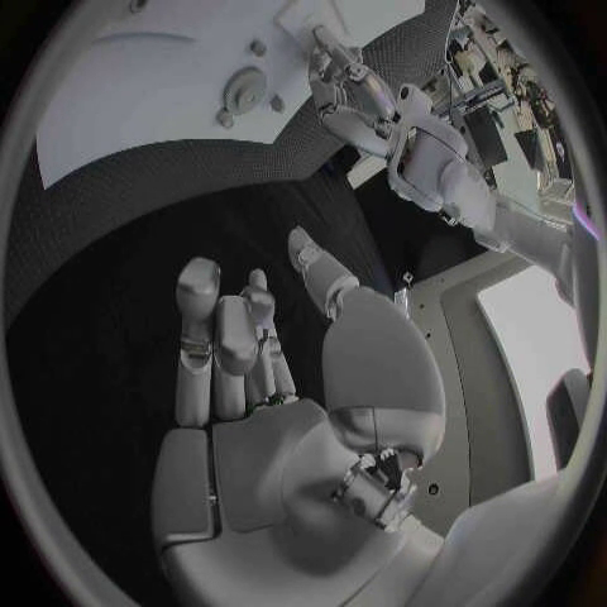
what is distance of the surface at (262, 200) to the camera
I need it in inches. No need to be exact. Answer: about 36 in
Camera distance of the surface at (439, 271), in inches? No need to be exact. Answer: about 90 in
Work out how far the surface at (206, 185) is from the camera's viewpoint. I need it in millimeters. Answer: about 286 mm
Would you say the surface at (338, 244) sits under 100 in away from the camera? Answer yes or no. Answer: yes
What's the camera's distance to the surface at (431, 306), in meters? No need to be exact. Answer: about 1.99 m
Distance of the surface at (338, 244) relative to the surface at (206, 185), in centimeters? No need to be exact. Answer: about 144 cm
